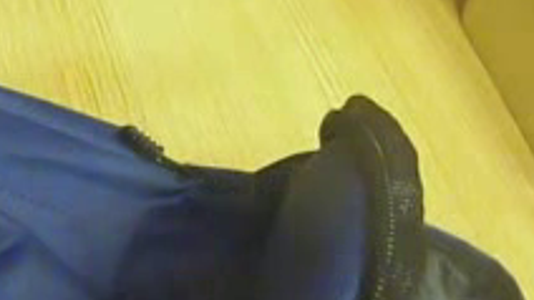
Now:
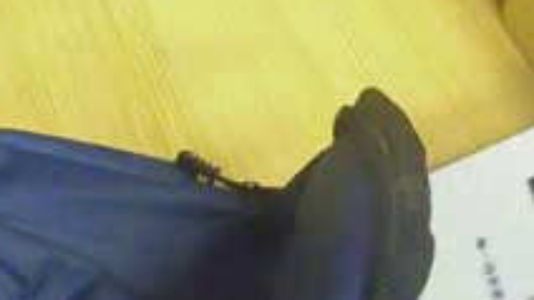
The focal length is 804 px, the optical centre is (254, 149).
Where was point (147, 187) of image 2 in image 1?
[86, 152]
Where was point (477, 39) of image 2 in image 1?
[435, 40]
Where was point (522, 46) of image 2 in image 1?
[480, 51]
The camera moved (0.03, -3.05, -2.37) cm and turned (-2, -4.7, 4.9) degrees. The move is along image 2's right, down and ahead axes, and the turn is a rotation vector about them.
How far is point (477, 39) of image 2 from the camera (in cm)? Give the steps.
Same point in image 1: (435, 40)
Lens distortion: too large to triangulate
Depth by eye ≈ 56.1 cm
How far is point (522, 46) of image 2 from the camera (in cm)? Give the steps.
Same point in image 1: (480, 51)
Lens distortion: too large to triangulate
Depth by eye ≈ 55.2 cm
